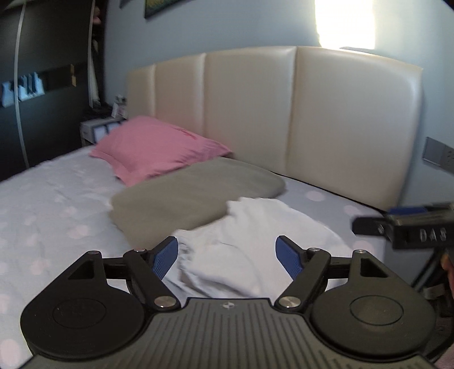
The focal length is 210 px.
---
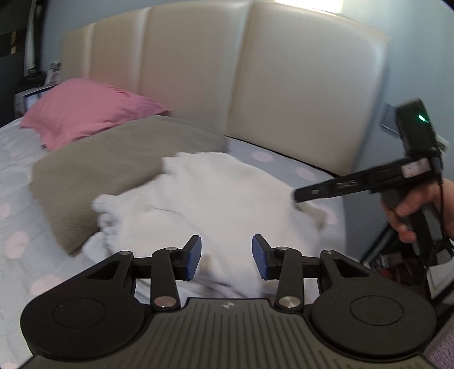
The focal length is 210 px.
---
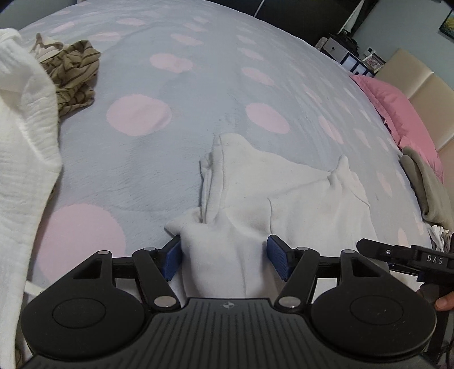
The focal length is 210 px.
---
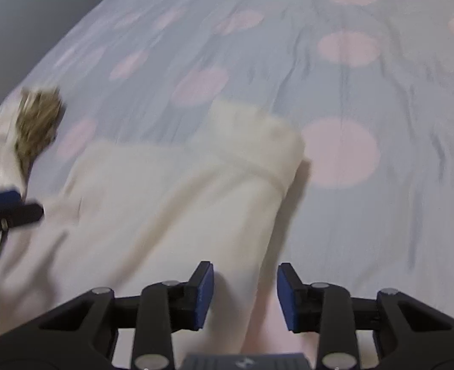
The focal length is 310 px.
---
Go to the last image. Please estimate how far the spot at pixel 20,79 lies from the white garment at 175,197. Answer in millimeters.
approximately 1773 mm
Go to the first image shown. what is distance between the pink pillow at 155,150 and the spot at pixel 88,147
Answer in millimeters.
approximately 865 mm
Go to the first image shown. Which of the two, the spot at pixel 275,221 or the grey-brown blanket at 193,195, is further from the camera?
the grey-brown blanket at 193,195
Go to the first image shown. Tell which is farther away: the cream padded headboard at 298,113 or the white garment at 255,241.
the cream padded headboard
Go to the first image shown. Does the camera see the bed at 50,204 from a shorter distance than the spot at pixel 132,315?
no
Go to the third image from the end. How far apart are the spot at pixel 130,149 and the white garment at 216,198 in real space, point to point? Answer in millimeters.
approximately 281 mm
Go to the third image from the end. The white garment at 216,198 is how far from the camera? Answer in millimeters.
approximately 274 mm
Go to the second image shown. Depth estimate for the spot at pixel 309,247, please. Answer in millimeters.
approximately 236 mm
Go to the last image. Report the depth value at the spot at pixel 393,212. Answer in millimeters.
approximately 192 mm
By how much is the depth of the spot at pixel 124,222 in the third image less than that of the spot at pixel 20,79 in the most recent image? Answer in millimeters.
1294 mm
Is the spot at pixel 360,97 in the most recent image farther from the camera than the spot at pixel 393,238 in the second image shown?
no
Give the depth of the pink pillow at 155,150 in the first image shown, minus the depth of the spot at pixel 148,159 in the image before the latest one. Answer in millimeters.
646 mm
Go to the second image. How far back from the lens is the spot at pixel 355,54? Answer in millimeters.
approximately 457 mm
